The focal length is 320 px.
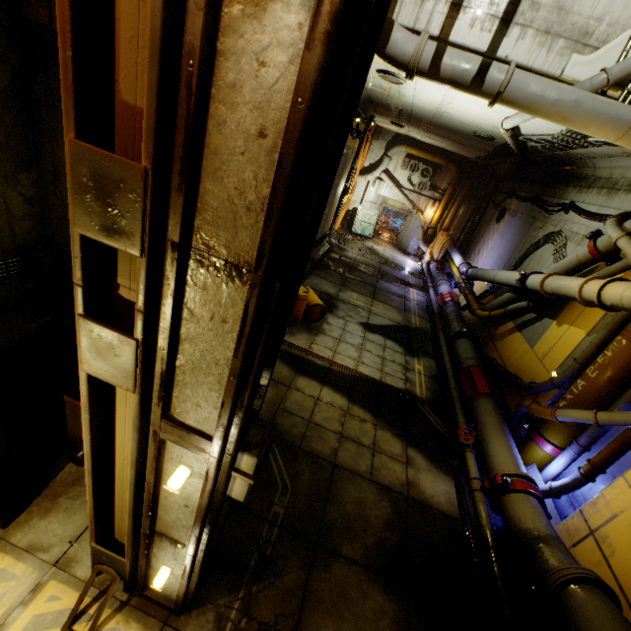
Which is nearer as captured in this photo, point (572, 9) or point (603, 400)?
point (572, 9)

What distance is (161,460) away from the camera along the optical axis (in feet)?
8.57

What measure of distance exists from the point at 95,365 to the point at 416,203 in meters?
23.9

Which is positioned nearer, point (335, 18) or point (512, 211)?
point (335, 18)

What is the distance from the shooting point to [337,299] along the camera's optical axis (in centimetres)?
1284

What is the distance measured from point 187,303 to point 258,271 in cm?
56

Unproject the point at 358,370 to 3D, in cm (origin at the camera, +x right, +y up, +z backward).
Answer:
(124, -158, -909)

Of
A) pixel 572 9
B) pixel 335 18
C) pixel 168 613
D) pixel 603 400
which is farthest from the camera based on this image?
pixel 603 400

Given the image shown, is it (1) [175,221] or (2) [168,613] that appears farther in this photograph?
(2) [168,613]

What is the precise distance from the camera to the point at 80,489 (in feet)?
14.8

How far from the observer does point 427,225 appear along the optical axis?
2298 cm

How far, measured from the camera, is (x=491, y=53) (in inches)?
211

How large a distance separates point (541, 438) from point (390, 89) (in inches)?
416

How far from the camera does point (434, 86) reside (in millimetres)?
7906

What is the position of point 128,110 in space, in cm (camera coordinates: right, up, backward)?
(-94, 103, -159)

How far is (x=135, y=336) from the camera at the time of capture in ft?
6.54

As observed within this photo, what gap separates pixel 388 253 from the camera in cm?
2205

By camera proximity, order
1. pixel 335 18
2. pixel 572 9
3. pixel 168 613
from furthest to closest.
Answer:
pixel 572 9
pixel 168 613
pixel 335 18

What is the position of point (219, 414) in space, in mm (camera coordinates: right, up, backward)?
(-647, -667, -2123)

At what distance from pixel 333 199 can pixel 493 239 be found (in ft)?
26.9

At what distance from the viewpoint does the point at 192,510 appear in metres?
2.80

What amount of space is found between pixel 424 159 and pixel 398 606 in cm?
2364

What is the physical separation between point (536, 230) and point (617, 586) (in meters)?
10.7
